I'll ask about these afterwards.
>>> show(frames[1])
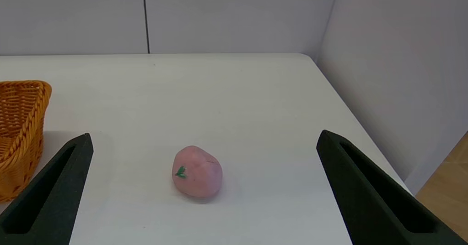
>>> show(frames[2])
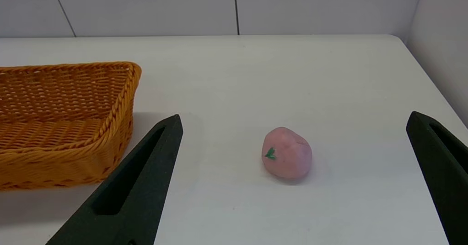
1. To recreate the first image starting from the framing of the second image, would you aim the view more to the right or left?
right
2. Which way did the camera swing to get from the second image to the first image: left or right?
right
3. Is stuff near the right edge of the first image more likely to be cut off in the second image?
yes
